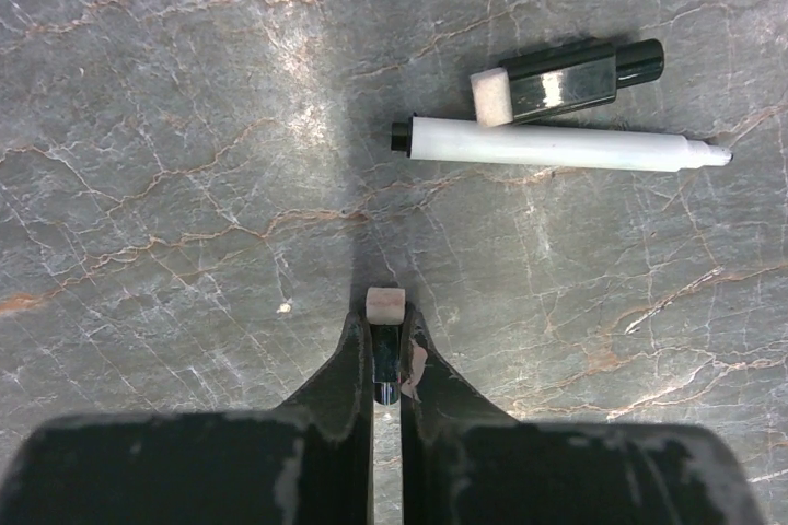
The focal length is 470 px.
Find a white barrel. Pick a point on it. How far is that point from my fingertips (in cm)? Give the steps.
Where the fingertips would meet: pixel (389, 323), depth: about 14.9 cm
White barrel: pixel (444, 139), depth: about 11.2 cm
Forward = object depth - fingertip depth = 11.2 - 14.9 = -3.7 cm
Right of the fingertips: about 1.4 cm
Down from the fingertips: about -4.8 cm
Distance = sqrt(forward^2 + right^2 + down^2) = sqrt((-3.7)^2 + 1.4^2 + (-4.8)^2) = 6.2 cm
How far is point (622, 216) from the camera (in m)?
0.13
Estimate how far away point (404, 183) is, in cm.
12.6
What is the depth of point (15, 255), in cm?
14.1
